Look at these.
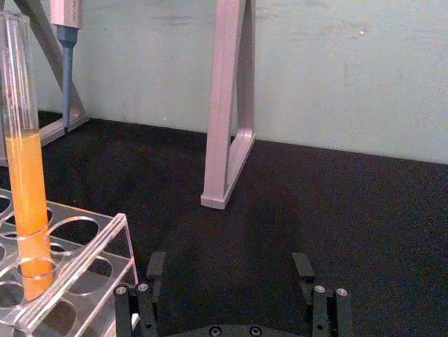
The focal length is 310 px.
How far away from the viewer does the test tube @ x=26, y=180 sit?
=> Approx. 0.187 meters
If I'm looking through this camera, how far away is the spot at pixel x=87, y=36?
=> Approx. 0.452 meters
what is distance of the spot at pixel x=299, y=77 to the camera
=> Approx. 0.403 meters
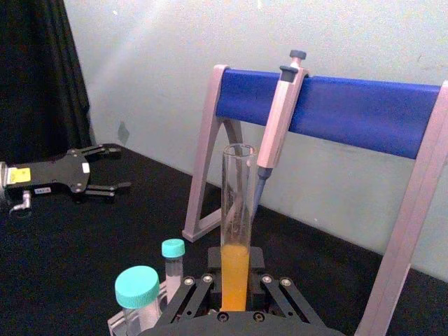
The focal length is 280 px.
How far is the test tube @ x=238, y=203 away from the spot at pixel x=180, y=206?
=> Approx. 0.442 meters
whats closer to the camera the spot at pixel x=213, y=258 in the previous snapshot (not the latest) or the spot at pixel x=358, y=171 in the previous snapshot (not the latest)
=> The spot at pixel x=213, y=258 in the previous snapshot (not the latest)
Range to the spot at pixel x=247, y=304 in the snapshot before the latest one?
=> Approx. 0.223 meters
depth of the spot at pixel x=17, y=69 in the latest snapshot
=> Approx. 0.827 meters
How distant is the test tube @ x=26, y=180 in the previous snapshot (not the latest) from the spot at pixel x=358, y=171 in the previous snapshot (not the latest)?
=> Approx. 0.346 meters
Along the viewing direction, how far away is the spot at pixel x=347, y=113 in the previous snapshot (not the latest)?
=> Approx. 0.408 meters
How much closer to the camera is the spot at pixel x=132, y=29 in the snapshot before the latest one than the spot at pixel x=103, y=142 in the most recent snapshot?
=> 0.541 meters
